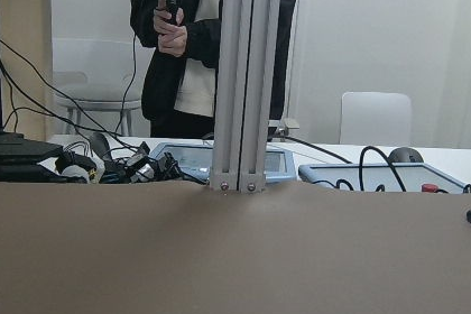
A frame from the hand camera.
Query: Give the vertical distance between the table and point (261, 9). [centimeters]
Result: 21.5 centimeters
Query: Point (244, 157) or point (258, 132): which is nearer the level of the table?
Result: point (244, 157)
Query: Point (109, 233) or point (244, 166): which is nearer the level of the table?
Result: point (109, 233)
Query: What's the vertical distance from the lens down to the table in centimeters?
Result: 21.7 centimeters
